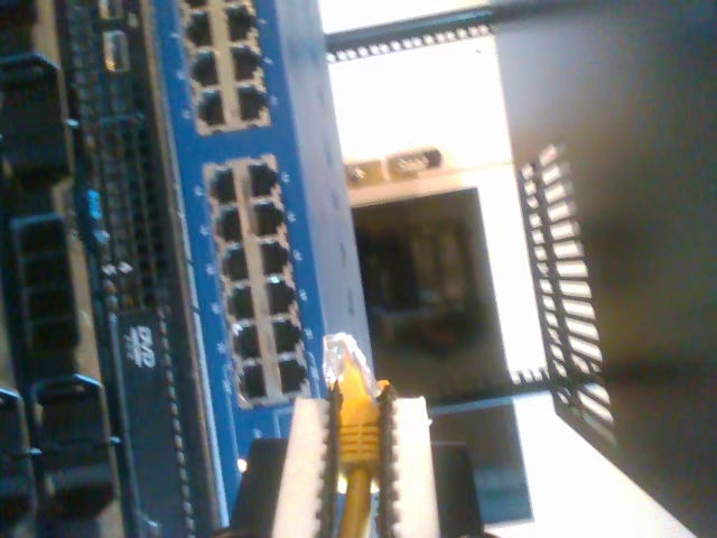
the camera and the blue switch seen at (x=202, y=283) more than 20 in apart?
no
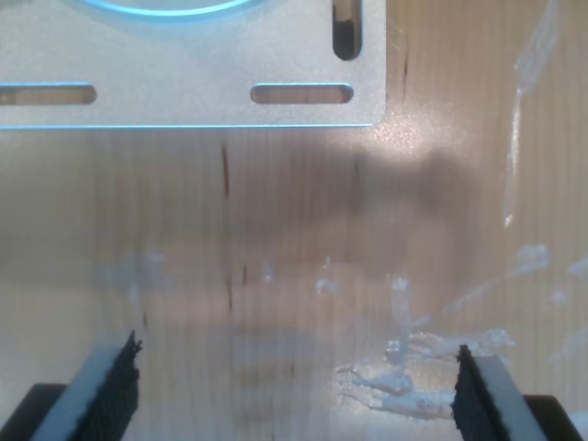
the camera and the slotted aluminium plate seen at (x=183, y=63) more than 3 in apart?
yes
